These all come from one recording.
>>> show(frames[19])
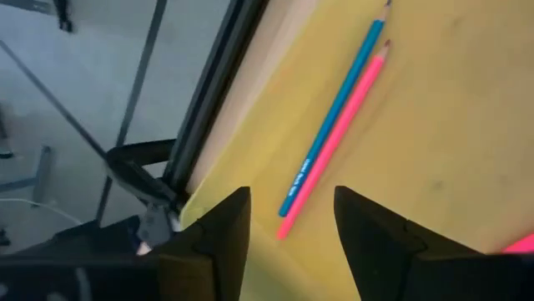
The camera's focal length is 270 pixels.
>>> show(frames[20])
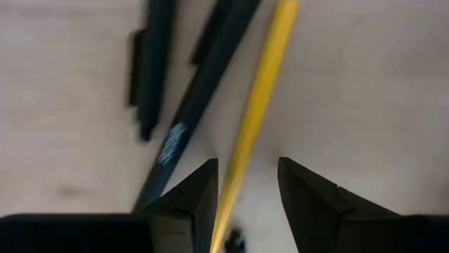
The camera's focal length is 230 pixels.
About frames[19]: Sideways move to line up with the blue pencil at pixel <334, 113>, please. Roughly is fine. 4 centimetres right
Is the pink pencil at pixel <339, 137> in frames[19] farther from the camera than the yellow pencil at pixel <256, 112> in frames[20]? yes
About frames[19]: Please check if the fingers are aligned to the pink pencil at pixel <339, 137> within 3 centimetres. no
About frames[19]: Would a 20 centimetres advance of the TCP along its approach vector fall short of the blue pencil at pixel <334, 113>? no
